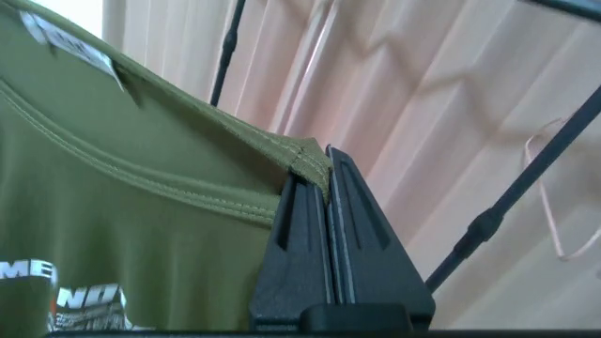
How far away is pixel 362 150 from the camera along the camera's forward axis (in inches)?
30.60

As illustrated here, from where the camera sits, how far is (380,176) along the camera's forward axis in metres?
0.80

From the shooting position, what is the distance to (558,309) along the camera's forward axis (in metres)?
0.65

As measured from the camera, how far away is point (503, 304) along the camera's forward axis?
2.324 ft

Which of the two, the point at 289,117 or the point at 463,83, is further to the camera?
the point at 289,117

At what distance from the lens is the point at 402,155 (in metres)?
0.75

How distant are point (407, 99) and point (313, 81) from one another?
0.808 feet

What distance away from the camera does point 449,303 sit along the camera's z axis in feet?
2.58

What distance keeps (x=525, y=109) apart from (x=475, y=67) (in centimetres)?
12.3

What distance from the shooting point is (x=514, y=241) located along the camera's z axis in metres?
0.65

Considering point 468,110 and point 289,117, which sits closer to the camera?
point 468,110

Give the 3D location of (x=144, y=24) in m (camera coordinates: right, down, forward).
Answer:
(-0.595, -0.553, 1.141)

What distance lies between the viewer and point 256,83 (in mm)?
874

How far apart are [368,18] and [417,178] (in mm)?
396

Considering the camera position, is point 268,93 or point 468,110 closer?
point 468,110

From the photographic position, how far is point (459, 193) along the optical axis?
0.69 metres

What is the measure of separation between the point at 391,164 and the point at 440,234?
0.685 ft

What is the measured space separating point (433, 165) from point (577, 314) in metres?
0.42

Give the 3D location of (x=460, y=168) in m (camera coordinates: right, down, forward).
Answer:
(0.355, -0.003, 0.671)

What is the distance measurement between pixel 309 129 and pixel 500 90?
451mm

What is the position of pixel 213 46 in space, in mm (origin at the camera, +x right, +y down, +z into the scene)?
(-278, -396, 968)
